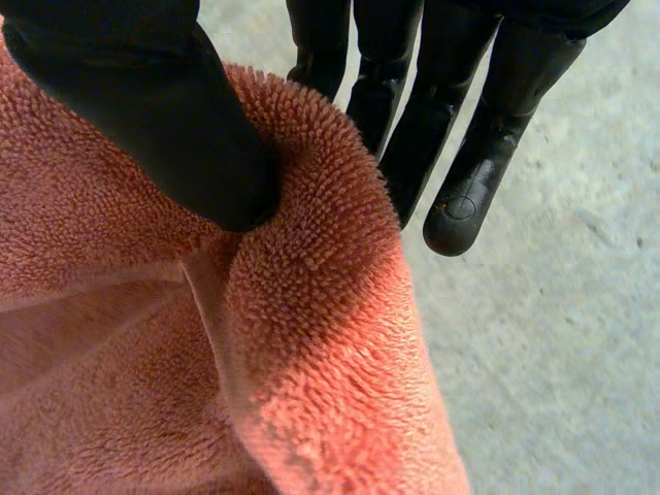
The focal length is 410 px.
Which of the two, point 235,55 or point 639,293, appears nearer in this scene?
point 639,293

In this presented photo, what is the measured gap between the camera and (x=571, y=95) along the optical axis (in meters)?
0.64

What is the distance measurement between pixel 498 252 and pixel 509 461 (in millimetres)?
328

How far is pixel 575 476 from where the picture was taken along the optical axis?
0.60 metres

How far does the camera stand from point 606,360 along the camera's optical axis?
600mm

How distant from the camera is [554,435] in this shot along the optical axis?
0.61m

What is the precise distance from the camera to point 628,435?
58.5 centimetres

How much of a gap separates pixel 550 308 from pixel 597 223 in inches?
5.88

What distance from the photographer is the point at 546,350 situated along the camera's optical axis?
0.62 metres

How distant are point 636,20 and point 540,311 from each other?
473 millimetres

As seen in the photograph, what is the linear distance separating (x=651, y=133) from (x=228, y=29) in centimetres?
78.7

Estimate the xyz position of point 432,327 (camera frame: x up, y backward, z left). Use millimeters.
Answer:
(-139, -678, -177)

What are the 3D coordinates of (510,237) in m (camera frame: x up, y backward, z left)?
(0.010, -0.652, -0.297)

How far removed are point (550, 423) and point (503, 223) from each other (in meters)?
0.32

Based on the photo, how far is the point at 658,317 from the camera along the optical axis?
0.58 meters

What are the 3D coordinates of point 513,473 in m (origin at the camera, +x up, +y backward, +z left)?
(-0.357, -0.625, -0.290)

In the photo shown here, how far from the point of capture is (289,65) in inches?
31.41

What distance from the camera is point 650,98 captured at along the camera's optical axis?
2.000 feet

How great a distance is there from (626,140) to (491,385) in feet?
1.41

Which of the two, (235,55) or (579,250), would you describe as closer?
(579,250)
